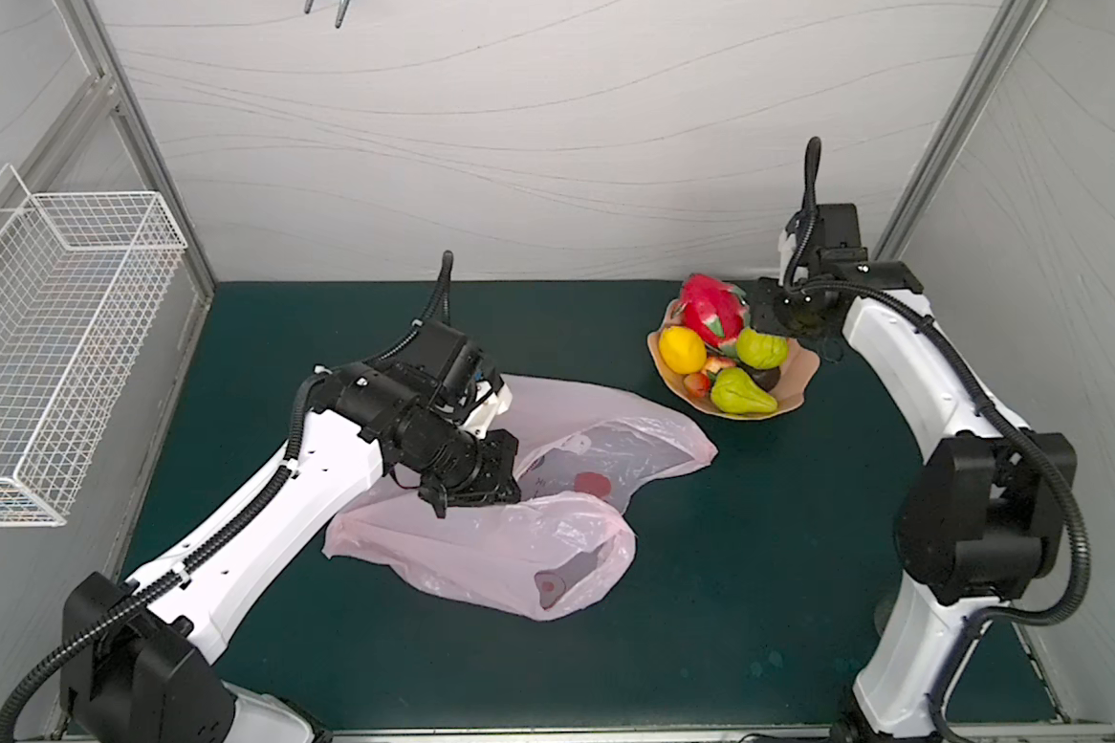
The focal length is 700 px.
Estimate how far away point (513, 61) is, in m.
0.95
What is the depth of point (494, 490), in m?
0.66
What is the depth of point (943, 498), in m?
0.51
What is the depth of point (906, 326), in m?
0.61
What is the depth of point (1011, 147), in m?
0.94
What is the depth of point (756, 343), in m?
0.93
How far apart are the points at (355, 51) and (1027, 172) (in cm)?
90.8
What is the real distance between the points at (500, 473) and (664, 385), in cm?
43.5
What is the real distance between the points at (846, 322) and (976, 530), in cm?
21.8
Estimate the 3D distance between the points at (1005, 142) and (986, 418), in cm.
62.5
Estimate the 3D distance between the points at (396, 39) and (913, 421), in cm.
77.3
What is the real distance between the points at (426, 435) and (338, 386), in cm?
8.1
